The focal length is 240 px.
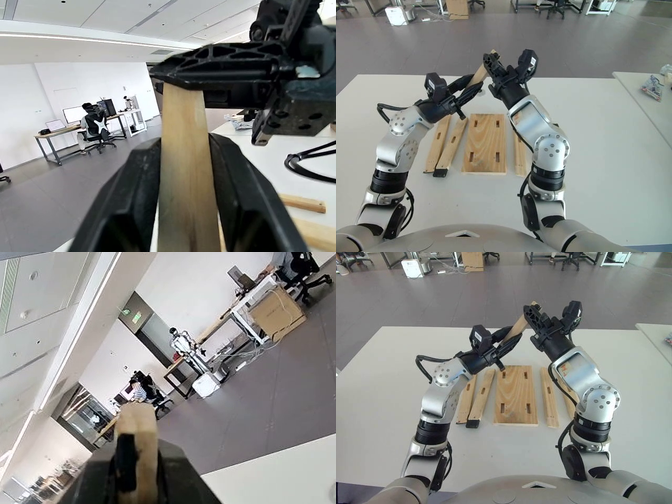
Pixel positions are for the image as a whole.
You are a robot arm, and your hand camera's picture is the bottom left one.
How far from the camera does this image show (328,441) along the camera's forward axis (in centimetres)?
41.0

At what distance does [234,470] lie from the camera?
1.729 ft

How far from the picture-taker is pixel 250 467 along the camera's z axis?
1.640 ft

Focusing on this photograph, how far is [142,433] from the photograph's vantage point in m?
0.073

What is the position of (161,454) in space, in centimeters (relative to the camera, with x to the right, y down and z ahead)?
(-0.2, 2.5, 7.6)

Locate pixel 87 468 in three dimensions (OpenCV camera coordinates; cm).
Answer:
(-2.5, 2.8, 6.9)

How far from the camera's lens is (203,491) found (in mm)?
63

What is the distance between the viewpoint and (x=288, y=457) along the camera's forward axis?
0.447m

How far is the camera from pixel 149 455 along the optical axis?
7.3cm

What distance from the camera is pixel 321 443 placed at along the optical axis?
16.38 inches

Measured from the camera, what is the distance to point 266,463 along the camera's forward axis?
47.6cm
